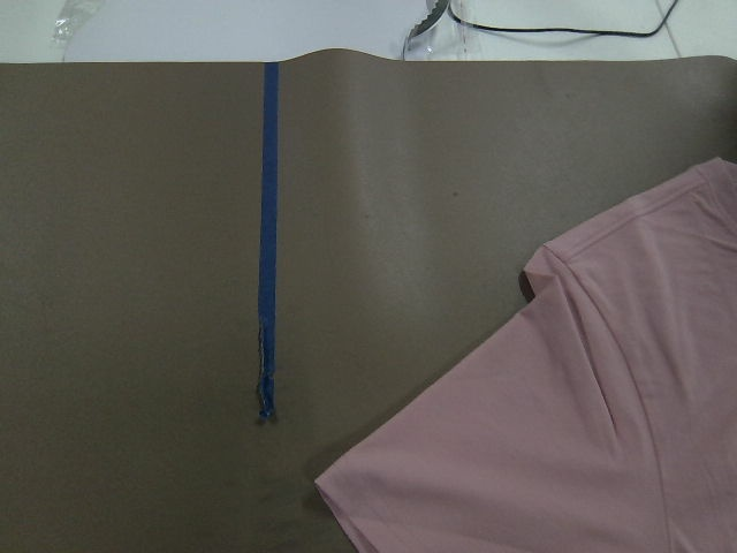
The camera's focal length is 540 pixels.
Input: Distance of the spot at pixel (502, 311) relative to the spot at pixel (226, 370)?
[a] 13.1 inches
[b] 18.8 inches
[c] 6.3 inches
[d] 9.1 inches
Output: c
Input: Distance from camera: which is greater, the spot at pixel (464, 20) or the spot at pixel (502, 311)?
[a] the spot at pixel (464, 20)
[b] the spot at pixel (502, 311)
Output: a
Input: Distance of the spot at pixel (635, 45) from the lens?
[a] 35.8 inches
[b] 22.1 inches
[c] 8.4 inches
[d] 13.6 inches
Output: b
Input: What's the camera's distance to the spot at pixel (316, 416)?
[a] 11.2 inches
[b] 35.8 inches
[c] 20.0 inches
[d] 64.1 inches
Output: a
Input: How far is the spot at pixel (648, 486) located from the spot at pixel (635, 45)?
[a] 10.3 inches
[b] 18.6 inches
Output: b
Input: What's the distance to the spot at pixel (648, 486) from the camera position?
[a] 38.0 inches
[b] 10.9 inches
[c] 16.5 inches
[d] 25.1 inches
Output: b
Input: does the spot at pixel (226, 370) sit further than 6.4 inches away from the lens
[a] Yes
[b] No
Output: a
